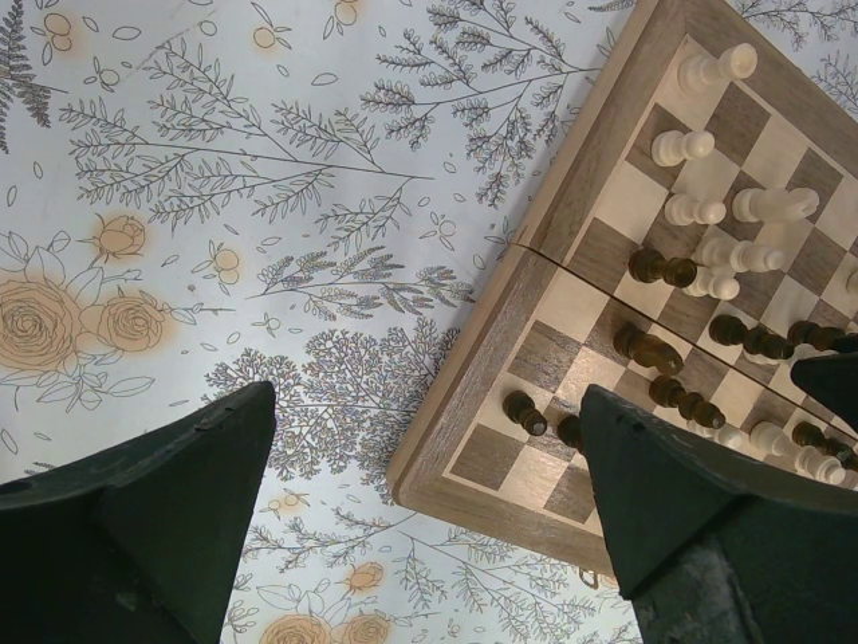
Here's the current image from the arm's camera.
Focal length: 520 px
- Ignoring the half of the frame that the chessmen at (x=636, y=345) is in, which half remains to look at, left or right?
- left
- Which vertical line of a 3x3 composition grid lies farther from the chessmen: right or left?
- left
